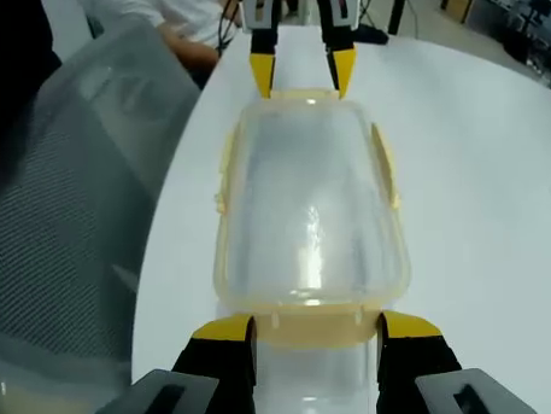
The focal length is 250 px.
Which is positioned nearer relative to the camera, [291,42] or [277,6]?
[277,6]

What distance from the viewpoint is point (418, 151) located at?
0.279 metres

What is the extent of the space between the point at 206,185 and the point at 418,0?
5763 millimetres

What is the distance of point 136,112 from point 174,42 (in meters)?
0.441

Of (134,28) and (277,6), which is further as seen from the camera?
(134,28)

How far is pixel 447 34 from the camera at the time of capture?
2.294m

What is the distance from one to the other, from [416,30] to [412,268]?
3376 mm

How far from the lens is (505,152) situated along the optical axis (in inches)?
10.78

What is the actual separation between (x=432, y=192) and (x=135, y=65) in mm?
398

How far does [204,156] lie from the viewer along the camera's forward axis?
0.969 ft

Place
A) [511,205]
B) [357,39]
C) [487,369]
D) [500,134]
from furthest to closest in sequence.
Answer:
[357,39] → [500,134] → [511,205] → [487,369]

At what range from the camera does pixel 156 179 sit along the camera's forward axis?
29.4 centimetres

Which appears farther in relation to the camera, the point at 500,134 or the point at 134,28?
the point at 500,134

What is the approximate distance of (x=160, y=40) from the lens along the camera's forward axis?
0.293 meters

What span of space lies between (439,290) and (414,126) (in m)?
0.226

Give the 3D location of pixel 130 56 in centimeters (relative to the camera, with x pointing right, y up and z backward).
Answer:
(-19.5, 18.6, -24.7)

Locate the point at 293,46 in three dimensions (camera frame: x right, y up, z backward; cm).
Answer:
(2.6, 31.6, -43.4)

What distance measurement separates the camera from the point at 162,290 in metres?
0.219

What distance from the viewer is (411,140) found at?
29.0 cm

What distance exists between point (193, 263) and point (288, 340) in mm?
140

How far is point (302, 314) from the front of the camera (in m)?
0.118

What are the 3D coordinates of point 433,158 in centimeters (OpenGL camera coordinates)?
(19.7, 6.0, -27.3)

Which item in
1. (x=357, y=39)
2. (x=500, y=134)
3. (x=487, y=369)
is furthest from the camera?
(x=357, y=39)
